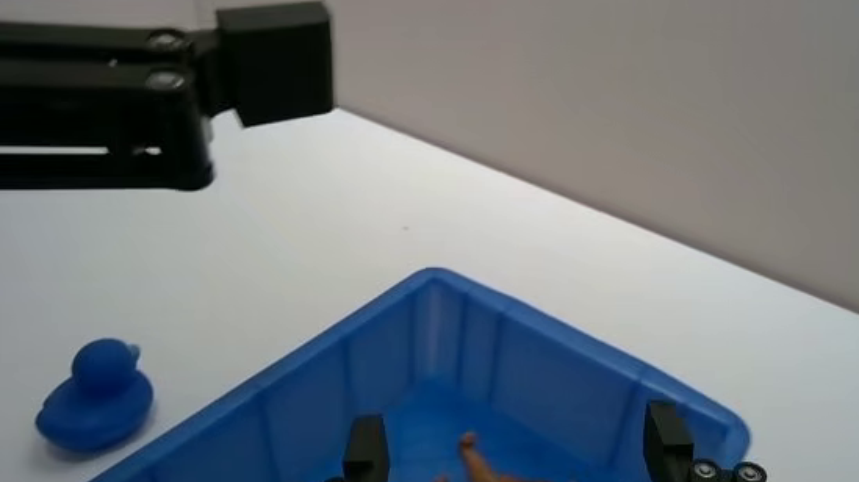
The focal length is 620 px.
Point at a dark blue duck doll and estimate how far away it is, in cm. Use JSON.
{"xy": [94, 396], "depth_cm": 29.6}
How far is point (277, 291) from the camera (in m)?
0.417
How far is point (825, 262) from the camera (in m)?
0.464
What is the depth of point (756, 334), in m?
0.427
